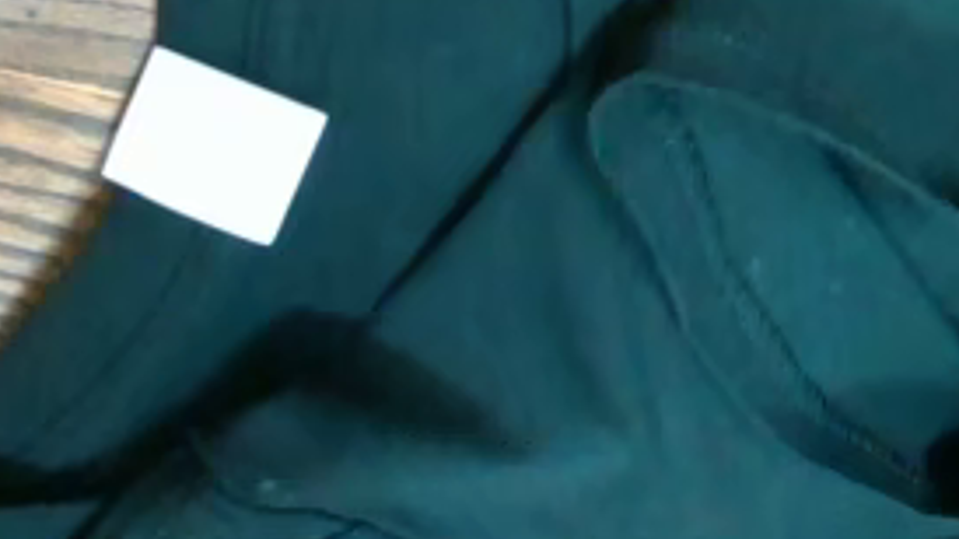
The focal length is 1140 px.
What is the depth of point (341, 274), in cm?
22.8
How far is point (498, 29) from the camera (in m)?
0.218
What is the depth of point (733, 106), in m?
0.224
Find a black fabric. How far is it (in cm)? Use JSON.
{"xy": [477, 512], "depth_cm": 23.9}
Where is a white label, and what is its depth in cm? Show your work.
Pixel: (215, 141)
Edge pixels: (128, 112), (299, 182)
Size in pixels = sqrt((299 - 128)^2 + (182 - 112)^2) = 185 px
Physical size: about 3.5 cm
Depth = focal length * physical size / size in pixels = 1140 * 3.5 / 185 = 21.6 cm
